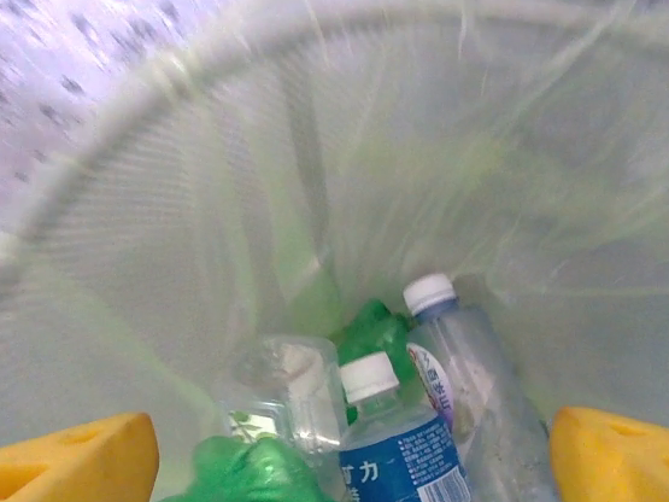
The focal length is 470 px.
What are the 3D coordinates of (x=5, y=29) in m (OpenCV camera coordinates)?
(-0.205, -0.138, 0.298)

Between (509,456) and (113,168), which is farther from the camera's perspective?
(509,456)

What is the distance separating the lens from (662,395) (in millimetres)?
206

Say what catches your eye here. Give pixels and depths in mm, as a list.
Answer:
- blue label [398,463]: 228 mm
- round pale-green translucent bin [203,63]: 144 mm

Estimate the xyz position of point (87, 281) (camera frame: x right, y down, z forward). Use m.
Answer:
(-0.072, 0.009, 0.139)

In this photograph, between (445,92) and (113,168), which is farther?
(445,92)

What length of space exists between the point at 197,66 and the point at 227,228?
0.212 feet

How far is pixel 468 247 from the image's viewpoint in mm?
269

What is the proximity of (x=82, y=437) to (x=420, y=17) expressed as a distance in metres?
0.151

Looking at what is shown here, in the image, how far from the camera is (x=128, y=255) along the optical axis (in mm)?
151

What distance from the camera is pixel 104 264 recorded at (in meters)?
0.143

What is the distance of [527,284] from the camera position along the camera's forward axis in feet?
0.846

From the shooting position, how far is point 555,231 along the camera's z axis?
22.5cm

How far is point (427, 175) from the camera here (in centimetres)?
22.1

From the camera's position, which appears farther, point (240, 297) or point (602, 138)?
point (240, 297)

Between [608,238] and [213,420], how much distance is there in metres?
0.201

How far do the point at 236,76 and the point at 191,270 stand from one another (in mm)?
74

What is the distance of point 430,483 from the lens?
225 mm
